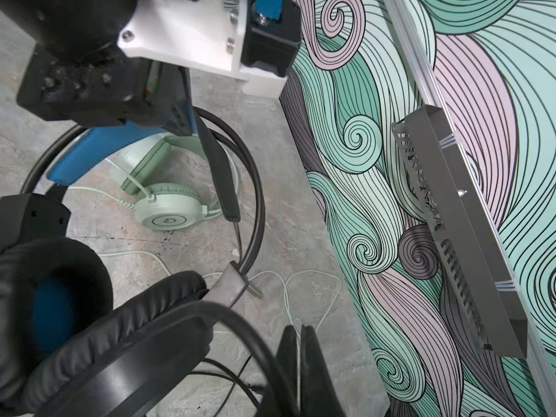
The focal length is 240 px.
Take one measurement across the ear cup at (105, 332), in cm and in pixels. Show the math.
True size ≈ 1.7 cm
Endpoints: (97, 321), (115, 347)
Size in pixels = √((115 - 97)² + (347 - 321)²) = 32 px
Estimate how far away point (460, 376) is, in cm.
57.4
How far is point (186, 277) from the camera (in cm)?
16.3
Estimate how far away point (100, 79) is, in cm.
12.3
